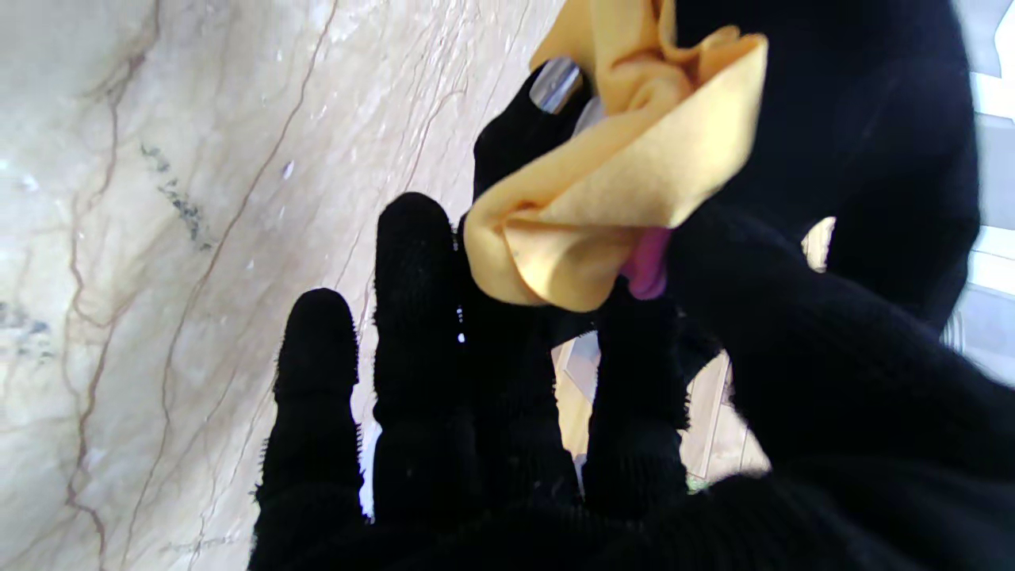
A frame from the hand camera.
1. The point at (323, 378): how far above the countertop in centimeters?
8.3
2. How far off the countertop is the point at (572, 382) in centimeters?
16.8
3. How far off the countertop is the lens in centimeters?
13.3
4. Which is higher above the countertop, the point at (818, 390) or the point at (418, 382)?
point at (818, 390)
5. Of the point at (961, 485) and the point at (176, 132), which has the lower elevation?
point at (176, 132)
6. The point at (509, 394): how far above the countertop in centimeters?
12.8
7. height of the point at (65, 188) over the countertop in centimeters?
0.0
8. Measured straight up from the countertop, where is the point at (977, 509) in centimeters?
17.7
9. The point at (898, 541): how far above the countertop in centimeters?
17.1
